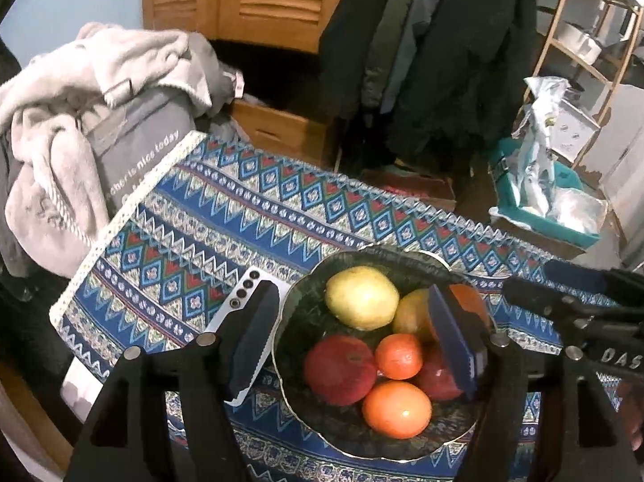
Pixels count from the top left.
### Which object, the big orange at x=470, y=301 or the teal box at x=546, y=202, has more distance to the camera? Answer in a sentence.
Seen from the camera, of the big orange at x=470, y=301 and the teal box at x=546, y=202 the further one is the teal box.

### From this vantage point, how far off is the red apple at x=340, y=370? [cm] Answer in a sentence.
From the viewpoint of this photo, the red apple at x=340, y=370 is 21.3 cm away.

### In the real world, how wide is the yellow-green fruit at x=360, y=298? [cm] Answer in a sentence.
In reality, the yellow-green fruit at x=360, y=298 is 7.5 cm wide.

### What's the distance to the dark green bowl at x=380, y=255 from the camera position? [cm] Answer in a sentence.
The estimated depth of the dark green bowl at x=380, y=255 from the camera is 33.4 cm.

